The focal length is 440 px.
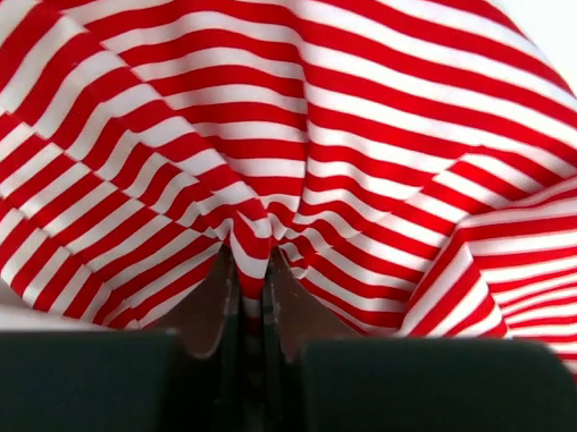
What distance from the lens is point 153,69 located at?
12.1 cm

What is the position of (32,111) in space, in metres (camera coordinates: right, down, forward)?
(-0.071, -0.029, 0.117)

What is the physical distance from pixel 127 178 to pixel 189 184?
19 mm

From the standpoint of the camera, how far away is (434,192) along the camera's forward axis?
14.3 cm

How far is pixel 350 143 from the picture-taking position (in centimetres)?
13.1

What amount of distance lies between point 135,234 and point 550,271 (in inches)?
5.26

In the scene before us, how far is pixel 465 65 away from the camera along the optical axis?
0.129 m

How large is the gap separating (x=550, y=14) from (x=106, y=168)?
5.64 inches

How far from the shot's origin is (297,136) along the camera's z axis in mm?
131

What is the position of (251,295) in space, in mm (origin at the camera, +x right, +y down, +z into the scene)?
(-9, 20, 111)

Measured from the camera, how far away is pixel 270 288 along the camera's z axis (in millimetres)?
107

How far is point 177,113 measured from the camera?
0.397 ft

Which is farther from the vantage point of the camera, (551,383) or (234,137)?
(234,137)

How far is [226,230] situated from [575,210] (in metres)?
0.109

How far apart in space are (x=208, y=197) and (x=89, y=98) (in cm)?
4.3

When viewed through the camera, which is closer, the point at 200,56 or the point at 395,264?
the point at 200,56

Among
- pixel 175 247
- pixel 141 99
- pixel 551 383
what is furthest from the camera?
pixel 175 247

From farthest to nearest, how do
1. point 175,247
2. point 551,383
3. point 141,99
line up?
1. point 175,247
2. point 141,99
3. point 551,383

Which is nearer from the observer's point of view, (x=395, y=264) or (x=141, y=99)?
(x=141, y=99)

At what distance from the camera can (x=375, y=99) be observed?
0.129 m

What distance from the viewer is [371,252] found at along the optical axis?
0.145 meters

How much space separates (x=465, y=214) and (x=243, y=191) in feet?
0.241

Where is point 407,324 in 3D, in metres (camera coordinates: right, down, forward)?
(0.039, 0.036, 0.149)
